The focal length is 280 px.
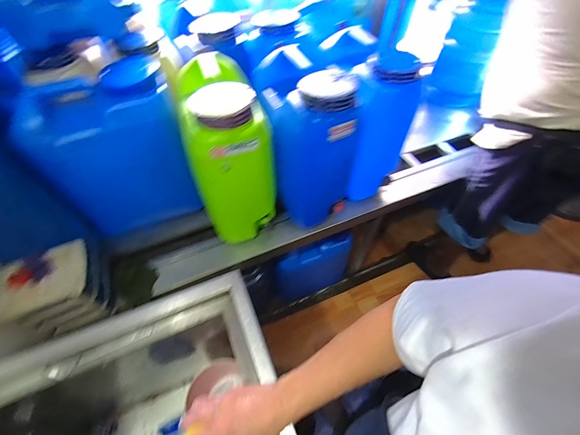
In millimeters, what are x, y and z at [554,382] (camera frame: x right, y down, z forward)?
(128, 80, 136)

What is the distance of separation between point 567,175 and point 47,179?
4.526ft

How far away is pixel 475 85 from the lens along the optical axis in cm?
120.0

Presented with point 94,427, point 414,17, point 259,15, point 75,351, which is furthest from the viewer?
point 414,17

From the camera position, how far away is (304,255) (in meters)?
1.168

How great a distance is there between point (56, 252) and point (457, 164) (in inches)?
51.04

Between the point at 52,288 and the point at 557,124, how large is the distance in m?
1.336

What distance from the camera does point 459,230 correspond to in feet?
3.757

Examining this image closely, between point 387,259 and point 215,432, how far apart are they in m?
1.457

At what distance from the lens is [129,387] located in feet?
2.549

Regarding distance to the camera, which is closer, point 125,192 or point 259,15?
point 125,192

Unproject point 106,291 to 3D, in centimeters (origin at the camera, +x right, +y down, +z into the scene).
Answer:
(-46.2, 18.7, 70.6)

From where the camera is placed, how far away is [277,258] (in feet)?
3.765

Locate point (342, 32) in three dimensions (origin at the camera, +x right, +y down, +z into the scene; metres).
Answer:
(0.144, -0.501, 0.761)

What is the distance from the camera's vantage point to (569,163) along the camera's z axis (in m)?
0.787

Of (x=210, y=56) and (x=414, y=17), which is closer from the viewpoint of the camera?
(x=210, y=56)

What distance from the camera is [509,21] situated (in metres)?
0.866

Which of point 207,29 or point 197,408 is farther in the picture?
point 207,29

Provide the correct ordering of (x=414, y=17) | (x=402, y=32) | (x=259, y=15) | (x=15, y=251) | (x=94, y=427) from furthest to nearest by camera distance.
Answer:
(x=414, y=17)
(x=402, y=32)
(x=259, y=15)
(x=94, y=427)
(x=15, y=251)

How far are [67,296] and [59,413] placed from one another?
30.2cm

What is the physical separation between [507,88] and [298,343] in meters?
1.275

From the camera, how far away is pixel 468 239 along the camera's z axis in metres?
1.138

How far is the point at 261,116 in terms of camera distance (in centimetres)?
58.1
